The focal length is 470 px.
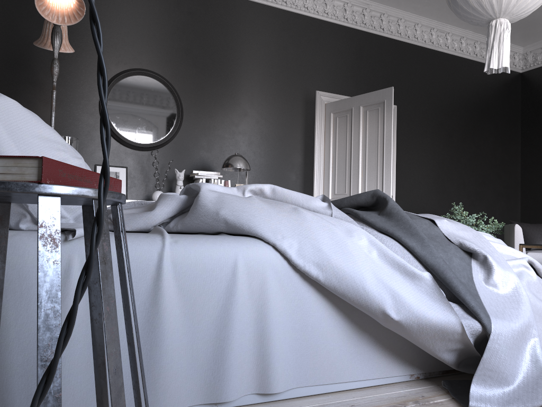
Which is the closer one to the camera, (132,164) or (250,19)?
(132,164)

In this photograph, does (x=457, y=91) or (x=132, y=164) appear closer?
(x=132, y=164)

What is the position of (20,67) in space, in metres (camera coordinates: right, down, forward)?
(-2.54, -1.48, 4.76)

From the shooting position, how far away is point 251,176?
5.87m

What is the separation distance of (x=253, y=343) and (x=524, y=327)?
998mm

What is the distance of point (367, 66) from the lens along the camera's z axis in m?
6.73

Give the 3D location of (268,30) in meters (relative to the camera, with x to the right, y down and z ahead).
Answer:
(-0.03, -2.34, 6.03)

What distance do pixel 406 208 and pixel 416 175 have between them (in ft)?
1.77

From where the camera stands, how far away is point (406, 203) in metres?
6.98

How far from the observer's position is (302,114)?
6.23 m

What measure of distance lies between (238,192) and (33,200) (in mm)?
1175

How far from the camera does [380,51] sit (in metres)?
6.84

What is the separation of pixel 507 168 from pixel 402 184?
93.5 inches

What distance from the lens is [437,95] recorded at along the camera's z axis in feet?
24.0

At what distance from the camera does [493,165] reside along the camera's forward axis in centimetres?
785

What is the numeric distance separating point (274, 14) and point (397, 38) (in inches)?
79.7

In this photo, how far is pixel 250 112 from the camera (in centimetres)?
589

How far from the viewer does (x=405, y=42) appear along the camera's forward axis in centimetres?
706

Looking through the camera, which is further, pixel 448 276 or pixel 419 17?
pixel 419 17

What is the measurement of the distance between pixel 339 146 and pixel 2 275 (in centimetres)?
540

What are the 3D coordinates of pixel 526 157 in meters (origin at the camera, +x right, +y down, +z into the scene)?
(4.39, -0.96, 8.06)

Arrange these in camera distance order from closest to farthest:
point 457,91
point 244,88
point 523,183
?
point 244,88 → point 457,91 → point 523,183

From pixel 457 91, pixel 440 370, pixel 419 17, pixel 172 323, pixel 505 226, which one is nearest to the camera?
pixel 172 323
